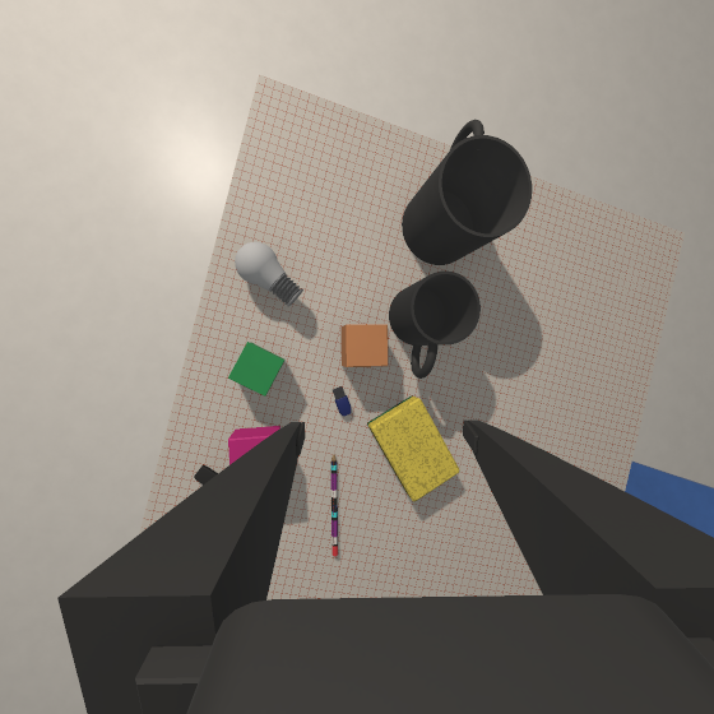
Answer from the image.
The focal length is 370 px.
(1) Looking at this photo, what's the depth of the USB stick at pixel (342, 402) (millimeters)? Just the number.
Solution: 415
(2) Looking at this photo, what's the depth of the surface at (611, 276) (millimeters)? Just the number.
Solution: 480
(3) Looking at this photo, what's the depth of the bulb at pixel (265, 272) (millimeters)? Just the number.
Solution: 369
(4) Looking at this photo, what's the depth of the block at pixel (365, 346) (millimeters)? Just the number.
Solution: 381
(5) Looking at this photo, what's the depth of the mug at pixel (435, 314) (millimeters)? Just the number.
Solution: 436
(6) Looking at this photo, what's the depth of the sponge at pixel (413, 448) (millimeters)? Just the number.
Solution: 410
